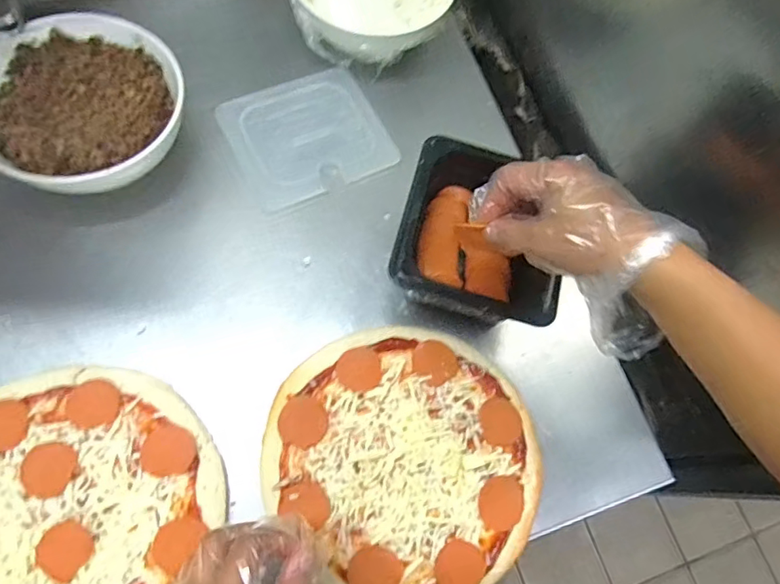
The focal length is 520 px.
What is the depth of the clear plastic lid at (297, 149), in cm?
61.4
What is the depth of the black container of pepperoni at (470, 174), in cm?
53.1
